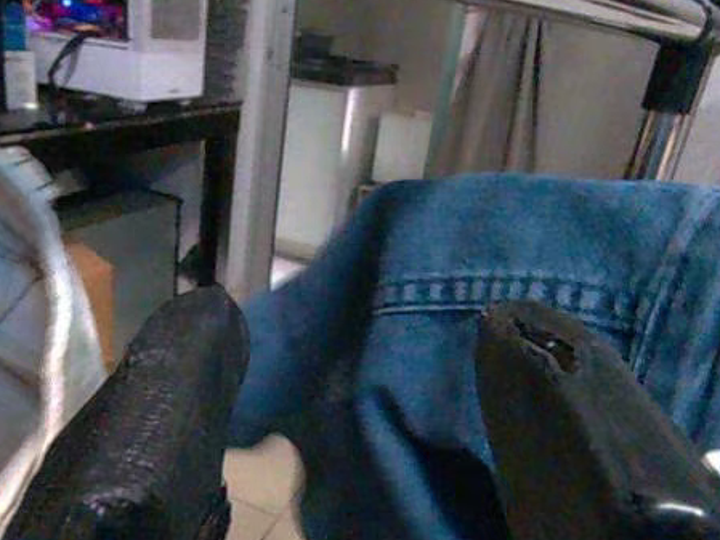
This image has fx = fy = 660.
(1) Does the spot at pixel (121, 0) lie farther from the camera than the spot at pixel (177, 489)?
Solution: yes
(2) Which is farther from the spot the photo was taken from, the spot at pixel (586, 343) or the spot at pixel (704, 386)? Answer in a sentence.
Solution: Depth comparison of the spot at pixel (586, 343) and the spot at pixel (704, 386): the farther is the spot at pixel (704, 386).
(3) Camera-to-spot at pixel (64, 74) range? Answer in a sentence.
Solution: Seen from the camera, the spot at pixel (64, 74) lies at a depth of 114.1 centimetres.
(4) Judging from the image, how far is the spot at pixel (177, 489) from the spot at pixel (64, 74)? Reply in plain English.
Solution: Straight-line distance, the spot at pixel (177, 489) to the spot at pixel (64, 74): 125.0 centimetres.
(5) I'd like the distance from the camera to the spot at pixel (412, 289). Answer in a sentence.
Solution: Seen from the camera, the spot at pixel (412, 289) lies at a depth of 22.1 centimetres.
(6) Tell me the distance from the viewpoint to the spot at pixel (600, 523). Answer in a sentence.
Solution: The image puts the spot at pixel (600, 523) at a depth of 6.5 centimetres.
